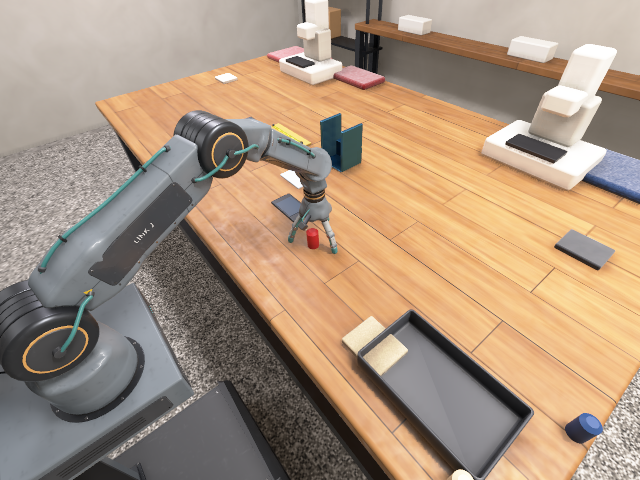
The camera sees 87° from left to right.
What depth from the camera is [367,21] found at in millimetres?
3097

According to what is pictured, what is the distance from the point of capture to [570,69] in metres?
1.10

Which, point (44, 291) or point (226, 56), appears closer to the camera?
point (44, 291)

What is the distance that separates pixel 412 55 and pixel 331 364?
3.32 meters

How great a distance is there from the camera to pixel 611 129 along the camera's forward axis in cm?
229.1

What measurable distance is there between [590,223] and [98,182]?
3.21m

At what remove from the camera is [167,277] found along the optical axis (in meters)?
2.02

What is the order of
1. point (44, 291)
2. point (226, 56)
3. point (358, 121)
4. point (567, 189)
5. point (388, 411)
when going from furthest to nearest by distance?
point (226, 56) → point (358, 121) → point (567, 189) → point (388, 411) → point (44, 291)

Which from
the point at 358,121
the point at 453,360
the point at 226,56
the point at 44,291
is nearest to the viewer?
the point at 44,291

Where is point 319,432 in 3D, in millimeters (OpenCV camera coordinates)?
(-2, 792, 1384)

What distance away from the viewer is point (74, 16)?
116.45 inches

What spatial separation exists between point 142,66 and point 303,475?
12.777 feet

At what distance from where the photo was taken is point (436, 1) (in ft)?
9.22

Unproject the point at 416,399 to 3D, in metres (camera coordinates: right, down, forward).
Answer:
(0.199, 0.329, 0.694)

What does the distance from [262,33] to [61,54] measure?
209.8 cm

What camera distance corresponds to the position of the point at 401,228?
106.7 centimetres

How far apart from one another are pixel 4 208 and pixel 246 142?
3023mm

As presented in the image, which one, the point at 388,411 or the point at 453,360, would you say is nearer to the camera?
the point at 388,411

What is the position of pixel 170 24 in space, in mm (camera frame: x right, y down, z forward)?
(-1525, -2199, 3430)

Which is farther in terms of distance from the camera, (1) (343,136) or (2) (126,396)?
(1) (343,136)

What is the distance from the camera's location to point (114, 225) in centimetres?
50.2

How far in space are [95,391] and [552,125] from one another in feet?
5.00

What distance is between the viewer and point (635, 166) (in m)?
1.19
